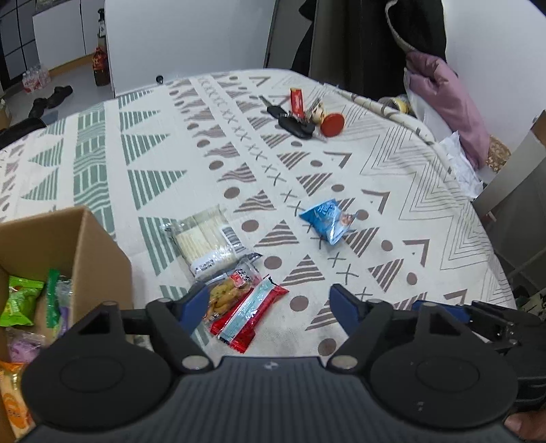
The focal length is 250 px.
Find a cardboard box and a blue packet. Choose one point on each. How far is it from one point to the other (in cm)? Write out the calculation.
Cardboard box: pixel (67, 240), depth ~ 14.5 cm
Blue packet: pixel (328, 220), depth ~ 25.4 cm
Difference across the image ~ 21.2 cm
Depth difference = 25.4 - 14.5 = 10.9 cm
Straight-line distance = sqrt(difference across the image**2 + depth difference**2) = sqrt(21.2**2 + 10.9**2) = 23.8 cm
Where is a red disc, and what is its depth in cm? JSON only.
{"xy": [332, 125], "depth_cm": 36.6}
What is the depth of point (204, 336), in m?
0.192
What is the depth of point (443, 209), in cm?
30.0
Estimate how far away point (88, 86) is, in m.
1.253
